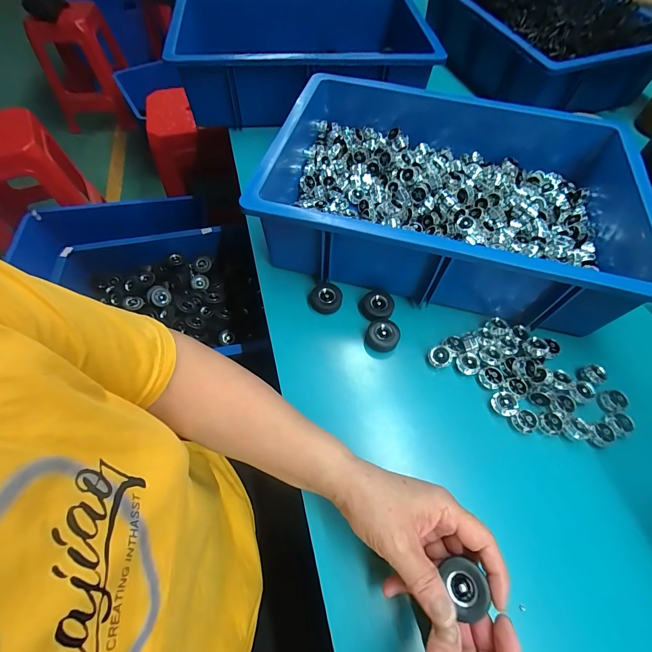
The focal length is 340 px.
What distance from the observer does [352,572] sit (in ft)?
0.946

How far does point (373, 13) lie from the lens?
94.4cm

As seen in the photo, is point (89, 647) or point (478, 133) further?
point (478, 133)

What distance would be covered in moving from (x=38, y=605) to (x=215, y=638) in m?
0.180

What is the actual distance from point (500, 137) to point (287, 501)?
0.673m

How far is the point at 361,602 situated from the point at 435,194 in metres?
0.477

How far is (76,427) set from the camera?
18.5cm

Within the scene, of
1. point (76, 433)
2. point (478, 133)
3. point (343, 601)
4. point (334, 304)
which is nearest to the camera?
point (76, 433)

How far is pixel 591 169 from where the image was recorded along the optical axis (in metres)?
0.530

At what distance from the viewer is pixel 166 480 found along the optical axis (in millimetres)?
223

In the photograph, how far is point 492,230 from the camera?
1.526 ft

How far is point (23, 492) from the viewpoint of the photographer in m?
0.154

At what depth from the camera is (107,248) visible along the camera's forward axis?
0.689 m

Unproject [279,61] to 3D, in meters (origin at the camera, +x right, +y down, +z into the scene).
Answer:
(-0.080, -0.453, 0.582)

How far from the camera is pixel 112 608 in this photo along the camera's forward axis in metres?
0.174

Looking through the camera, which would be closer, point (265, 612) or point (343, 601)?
point (343, 601)

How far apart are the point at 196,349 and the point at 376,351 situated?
19.4cm

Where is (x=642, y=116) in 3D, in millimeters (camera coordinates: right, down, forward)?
(657, -436, 707)

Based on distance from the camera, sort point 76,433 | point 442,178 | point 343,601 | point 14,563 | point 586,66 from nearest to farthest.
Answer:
point 14,563 < point 76,433 < point 343,601 < point 442,178 < point 586,66

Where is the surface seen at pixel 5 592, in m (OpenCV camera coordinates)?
(-0.132, 0.110, 0.140)

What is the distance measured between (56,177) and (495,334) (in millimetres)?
1659

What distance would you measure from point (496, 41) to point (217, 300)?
29.63 inches

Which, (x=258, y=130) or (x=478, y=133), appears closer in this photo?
(x=478, y=133)
